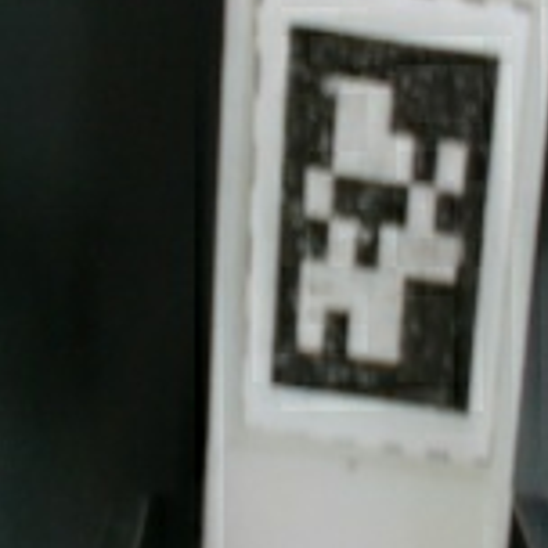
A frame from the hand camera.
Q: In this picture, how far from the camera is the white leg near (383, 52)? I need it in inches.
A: about 2.0 in
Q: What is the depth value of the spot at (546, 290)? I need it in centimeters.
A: about 8.6 cm
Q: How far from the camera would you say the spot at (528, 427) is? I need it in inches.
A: about 3.5 in
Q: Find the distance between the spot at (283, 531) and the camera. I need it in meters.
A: about 0.054 m
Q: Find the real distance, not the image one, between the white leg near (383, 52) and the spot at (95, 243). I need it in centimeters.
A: about 4.7 cm
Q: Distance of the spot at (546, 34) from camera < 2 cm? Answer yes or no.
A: no
